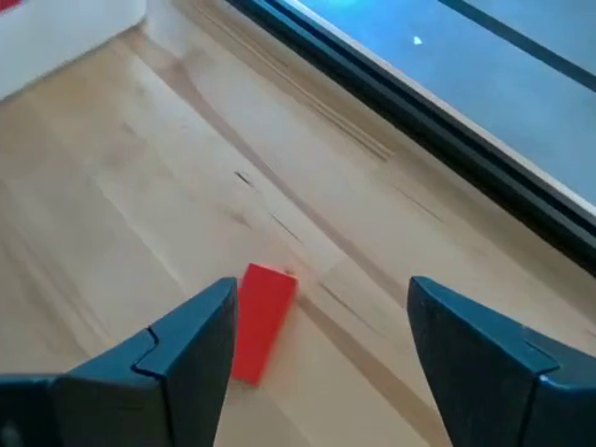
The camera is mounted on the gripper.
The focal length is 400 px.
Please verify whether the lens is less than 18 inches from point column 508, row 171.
yes

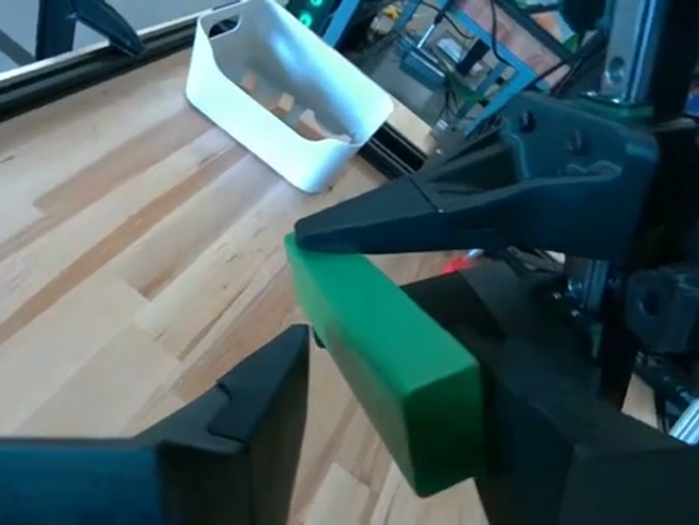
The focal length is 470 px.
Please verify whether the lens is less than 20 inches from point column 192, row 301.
yes

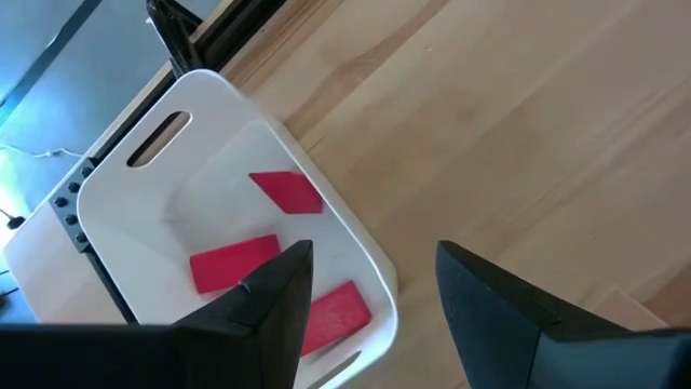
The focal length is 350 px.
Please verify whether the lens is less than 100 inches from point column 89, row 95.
yes

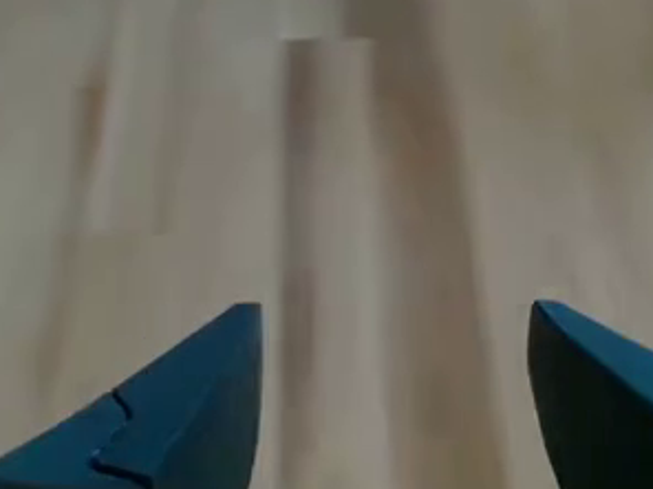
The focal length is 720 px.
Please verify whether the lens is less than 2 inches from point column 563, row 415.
no

